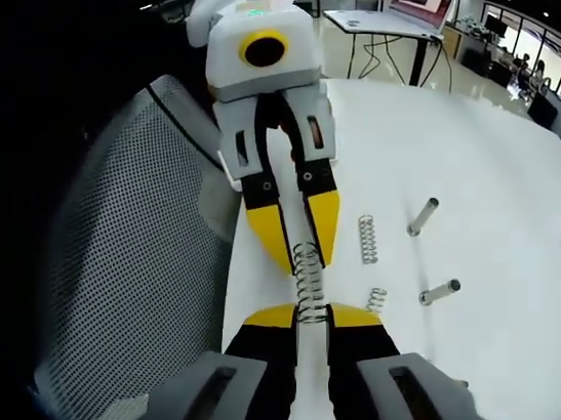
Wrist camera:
1. How far away from the viewer does the loose spring at [366, 239] sit?
21.9 cm.
2. Give me the range from the camera to the surface at [183, 253].
21.2 cm.
3. Work out how far the surface at [199, 300] is from the camera's viewpoint.
21.5 cm.
4. Do you think the surface at [407, 224] or the surface at [214, 225] is closer to the camera?
The surface at [407, 224].
5. Let me check the distance from the loose spring at [366, 239] to the surface at [407, 224].
5.8 cm.
6. If I'm looking through this camera, how far away is the surface at [211, 325]?
22.0 cm.
7. Who's closer to the camera, the surface at [156, 324] or the surface at [393, 386]?
The surface at [393, 386].
8. Find the real distance, not the image one, between the surface at [393, 386] and the surface at [211, 325].
22.9 cm.
